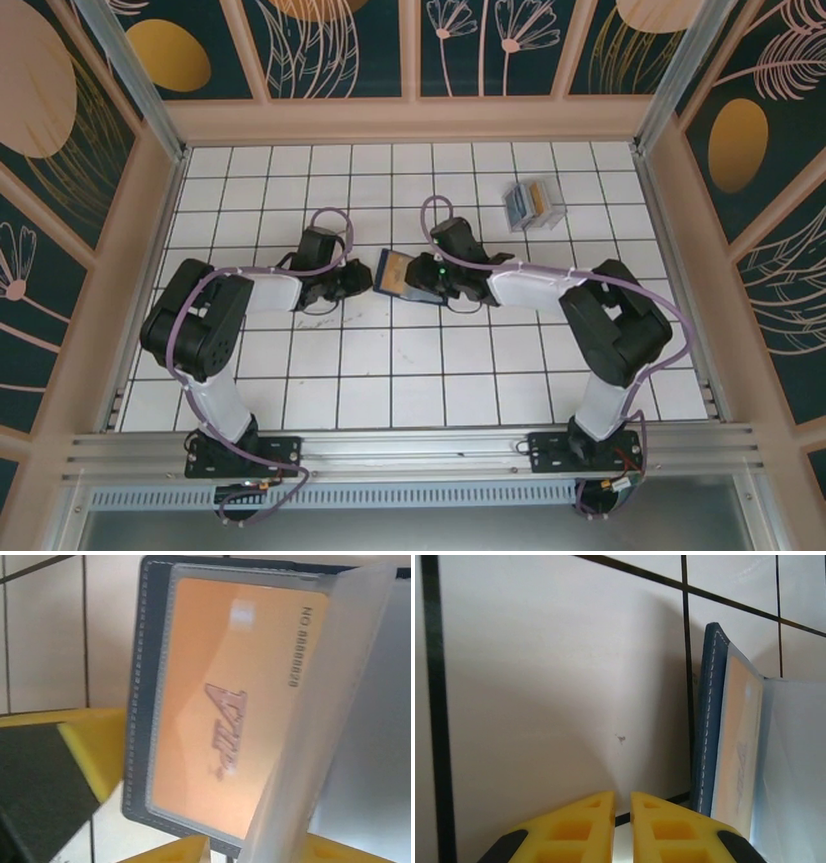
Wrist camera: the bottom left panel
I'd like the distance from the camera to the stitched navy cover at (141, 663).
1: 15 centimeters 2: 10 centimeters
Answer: 1: 15 centimeters
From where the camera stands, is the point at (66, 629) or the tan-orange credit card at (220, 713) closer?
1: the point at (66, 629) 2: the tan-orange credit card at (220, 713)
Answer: 2: the tan-orange credit card at (220, 713)
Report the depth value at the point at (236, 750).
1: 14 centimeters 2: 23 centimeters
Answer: 1: 14 centimeters
